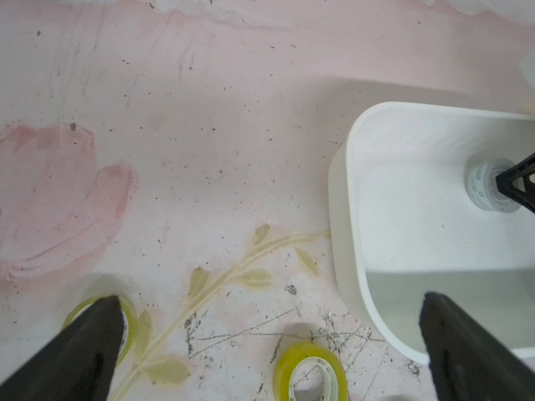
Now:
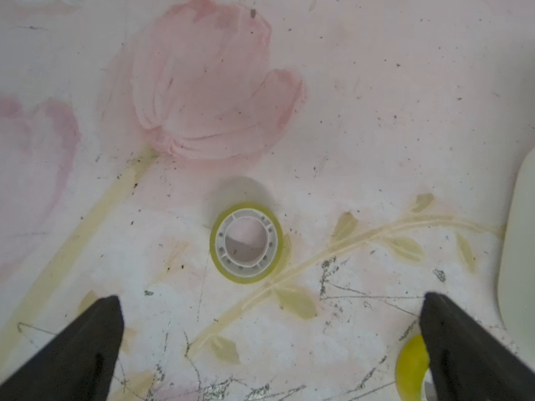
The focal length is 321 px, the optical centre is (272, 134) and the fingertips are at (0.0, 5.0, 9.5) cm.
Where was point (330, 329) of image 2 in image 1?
[205, 382]
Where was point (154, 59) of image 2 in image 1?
out of view
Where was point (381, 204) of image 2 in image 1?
[226, 249]
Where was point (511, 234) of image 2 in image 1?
[332, 233]
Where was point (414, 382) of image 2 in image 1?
[284, 396]
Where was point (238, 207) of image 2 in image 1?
[86, 305]
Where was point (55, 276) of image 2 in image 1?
out of view
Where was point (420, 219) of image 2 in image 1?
[262, 249]
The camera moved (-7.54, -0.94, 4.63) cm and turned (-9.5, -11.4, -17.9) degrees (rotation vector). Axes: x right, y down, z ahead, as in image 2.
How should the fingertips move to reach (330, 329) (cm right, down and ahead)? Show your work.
Same point in image 1: (205, 382)
Lens distortion: small
With the camera's turn undone = (205, 382) rotated by (9.5, 11.4, 17.9) degrees = (217, 281)
Parallax in x = 217 - 330 = -113 px
Pixels from centre = 217 - 272 = -55 px
Depth = (focal length * move right - pixels from centre * move ahead) / parallax = (321 * (-7.54) - (-55) * 4.63) / (-113) = (-2420.34 - (-254.65)) / (-113) = -2165.69 / (-113) = 19.2 cm
Right of the camera: about 3.5 cm
Down from the camera: about 11.0 cm
Offset = (right, down, depth) - fingertips = (3.5, 11.0, 19.2) - (0.0, 5.0, 9.5) = (3.5, 6.0, 9.7) cm
Between the fingers? no
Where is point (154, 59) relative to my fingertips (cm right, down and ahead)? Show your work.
Same point in image 1: out of view, so can't triangulate
Depth: about 20.8 cm
Right of the camera: about -7.6 cm
Down from the camera: about -4.6 cm
Offset = (right, down, depth) - fingertips = (-7.6, -4.6, 20.8) - (0.0, 5.0, 9.5) = (-7.6, -9.6, 11.3) cm
Between the fingers? no
